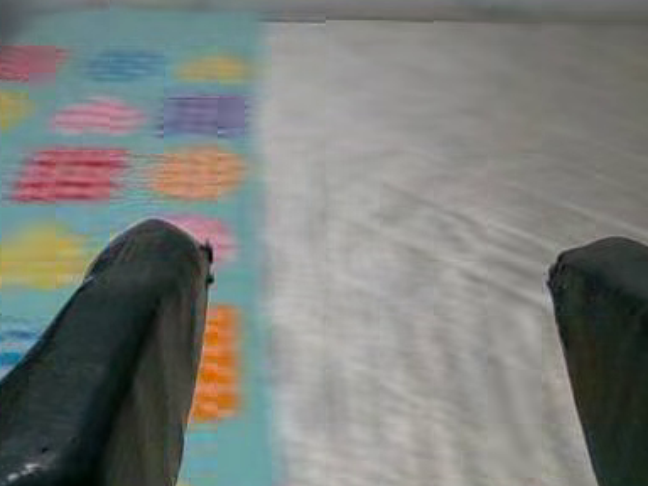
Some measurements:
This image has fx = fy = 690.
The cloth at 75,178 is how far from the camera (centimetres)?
Along the camera's viewing axis, the cloth at 75,178 is 85.4 cm out.
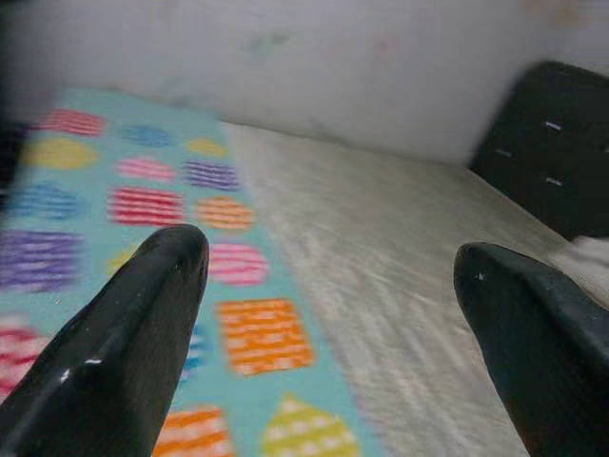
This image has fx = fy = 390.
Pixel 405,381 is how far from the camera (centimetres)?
Along the camera's viewing axis, pixel 405,381 is 61.9 cm out.
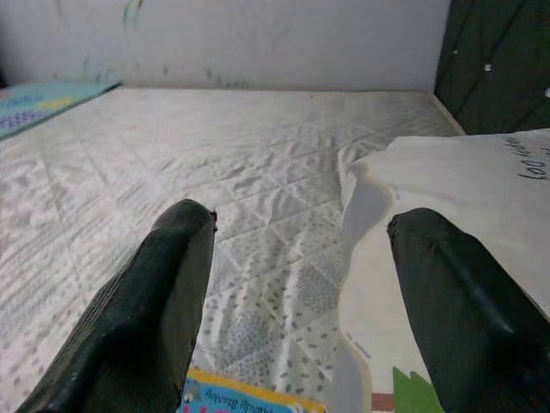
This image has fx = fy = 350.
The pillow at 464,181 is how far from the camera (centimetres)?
Along the camera's viewing axis, the pillow at 464,181 is 35.7 cm out.
